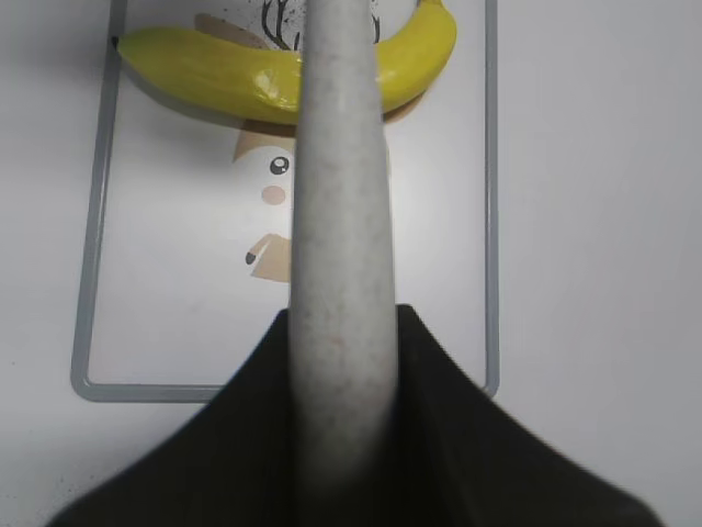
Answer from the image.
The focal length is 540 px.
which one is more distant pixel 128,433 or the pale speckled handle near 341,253 pixel 128,433
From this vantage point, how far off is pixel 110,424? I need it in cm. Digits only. 27.8
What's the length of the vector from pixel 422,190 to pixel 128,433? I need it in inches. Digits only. 8.0
